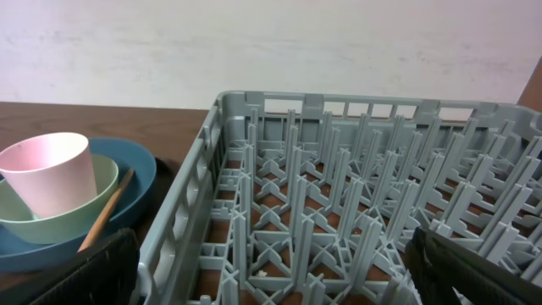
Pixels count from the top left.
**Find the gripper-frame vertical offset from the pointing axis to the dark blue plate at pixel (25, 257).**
Down 10.2 centimetres.

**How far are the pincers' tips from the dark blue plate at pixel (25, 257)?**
About 24.4 centimetres.

